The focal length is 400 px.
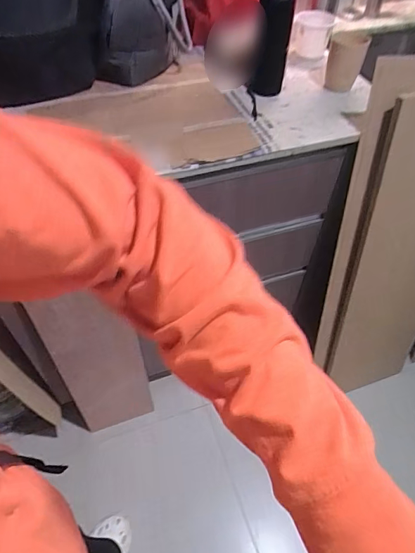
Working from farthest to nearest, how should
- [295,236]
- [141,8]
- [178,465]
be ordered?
[178,465] > [295,236] > [141,8]

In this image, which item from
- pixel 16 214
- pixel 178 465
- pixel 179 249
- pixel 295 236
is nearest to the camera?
pixel 16 214

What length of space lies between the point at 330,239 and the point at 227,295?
0.90 m

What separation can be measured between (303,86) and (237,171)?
1.059 ft

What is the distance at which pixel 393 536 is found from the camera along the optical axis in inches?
8.26

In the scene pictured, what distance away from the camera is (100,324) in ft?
3.01

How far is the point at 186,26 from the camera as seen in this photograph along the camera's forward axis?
932mm

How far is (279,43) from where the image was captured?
80.8 centimetres

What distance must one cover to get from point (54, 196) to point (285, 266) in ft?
3.15

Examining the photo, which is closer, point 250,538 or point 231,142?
point 231,142

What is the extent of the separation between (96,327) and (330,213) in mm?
626

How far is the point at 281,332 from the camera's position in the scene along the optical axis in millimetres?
237

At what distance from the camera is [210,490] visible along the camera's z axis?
1242 mm

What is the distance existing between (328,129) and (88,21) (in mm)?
489

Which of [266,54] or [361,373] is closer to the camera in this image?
[266,54]

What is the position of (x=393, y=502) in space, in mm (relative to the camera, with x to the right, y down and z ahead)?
(100, 122, 216)

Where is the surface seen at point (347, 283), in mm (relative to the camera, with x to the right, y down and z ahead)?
(371, 20, 1059)

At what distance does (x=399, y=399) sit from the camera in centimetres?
146.1

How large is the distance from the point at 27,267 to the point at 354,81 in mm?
912

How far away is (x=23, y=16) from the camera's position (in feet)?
2.11

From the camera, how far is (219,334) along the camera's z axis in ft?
0.77

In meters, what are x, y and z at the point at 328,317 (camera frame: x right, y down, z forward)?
(0.343, 0.116, 1.132)

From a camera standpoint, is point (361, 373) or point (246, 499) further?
point (361, 373)
